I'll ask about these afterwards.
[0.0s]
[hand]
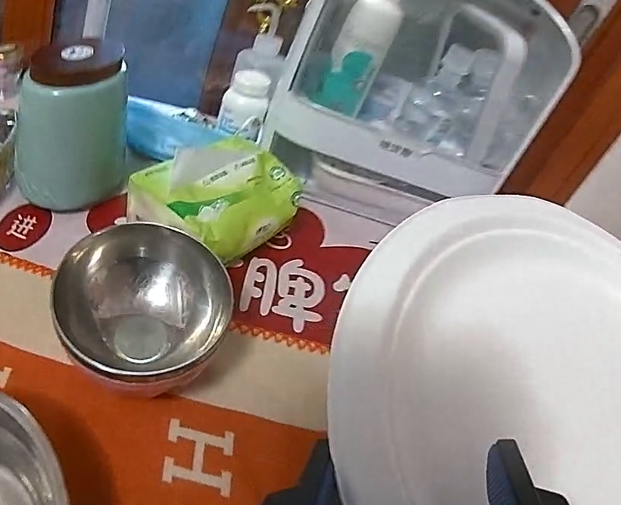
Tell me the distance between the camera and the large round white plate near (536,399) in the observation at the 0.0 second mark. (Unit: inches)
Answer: Seen from the camera, the large round white plate near (536,399) in the observation at the 0.0 second mark lies at a depth of 5.7 inches.
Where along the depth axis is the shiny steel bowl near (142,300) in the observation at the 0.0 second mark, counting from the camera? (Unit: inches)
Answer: The shiny steel bowl near (142,300) in the observation at the 0.0 second mark lies at roughly 12.1 inches from the camera.
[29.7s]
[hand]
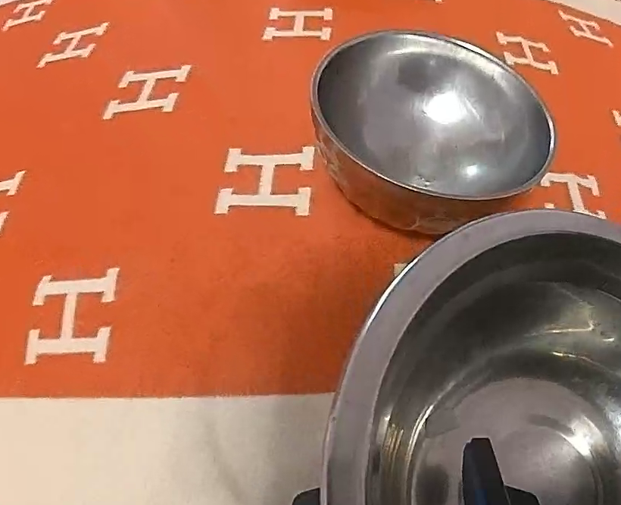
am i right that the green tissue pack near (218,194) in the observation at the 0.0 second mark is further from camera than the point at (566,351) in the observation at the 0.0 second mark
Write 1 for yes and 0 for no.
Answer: 1
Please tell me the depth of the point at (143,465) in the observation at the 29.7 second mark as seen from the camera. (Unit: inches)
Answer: The depth at the point at (143,465) in the observation at the 29.7 second mark is 6.5 inches.
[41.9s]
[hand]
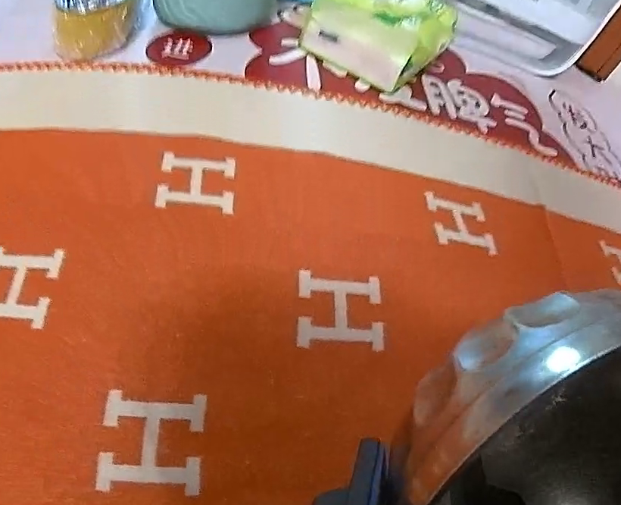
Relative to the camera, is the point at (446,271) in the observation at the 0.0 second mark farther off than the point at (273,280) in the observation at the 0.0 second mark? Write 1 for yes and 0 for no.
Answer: 0
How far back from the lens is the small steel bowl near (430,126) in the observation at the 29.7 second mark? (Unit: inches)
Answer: Relative to the camera, the small steel bowl near (430,126) in the observation at the 29.7 second mark sits at a depth of 8.3 inches.
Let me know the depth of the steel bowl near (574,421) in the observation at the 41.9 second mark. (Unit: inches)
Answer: The depth of the steel bowl near (574,421) in the observation at the 41.9 second mark is 4.8 inches.
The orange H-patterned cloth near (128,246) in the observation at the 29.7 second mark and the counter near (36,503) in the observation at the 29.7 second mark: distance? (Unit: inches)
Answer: From the orange H-patterned cloth near (128,246) in the observation at the 29.7 second mark to the counter near (36,503) in the observation at the 29.7 second mark it is 4.9 inches.
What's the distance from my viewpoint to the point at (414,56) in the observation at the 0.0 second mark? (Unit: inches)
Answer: The distance from the camera to the point at (414,56) in the observation at the 0.0 second mark is 16.9 inches.
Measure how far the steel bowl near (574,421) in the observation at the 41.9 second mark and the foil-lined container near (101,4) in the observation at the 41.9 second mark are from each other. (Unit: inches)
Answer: The segment joining the steel bowl near (574,421) in the observation at the 41.9 second mark and the foil-lined container near (101,4) in the observation at the 41.9 second mark has a length of 15.5 inches.
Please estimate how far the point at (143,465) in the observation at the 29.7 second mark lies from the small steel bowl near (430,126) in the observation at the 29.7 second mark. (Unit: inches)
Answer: The real-world distance between the point at (143,465) in the observation at the 29.7 second mark and the small steel bowl near (430,126) in the observation at the 29.7 second mark is approximately 7.6 inches.
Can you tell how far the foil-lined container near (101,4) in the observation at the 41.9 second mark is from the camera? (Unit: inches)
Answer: The distance from the camera to the foil-lined container near (101,4) in the observation at the 41.9 second mark is 11.7 inches.
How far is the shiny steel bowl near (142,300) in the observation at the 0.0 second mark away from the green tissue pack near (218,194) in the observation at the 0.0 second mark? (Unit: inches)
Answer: The distance of the shiny steel bowl near (142,300) in the observation at the 0.0 second mark from the green tissue pack near (218,194) in the observation at the 0.0 second mark is about 4.3 inches.
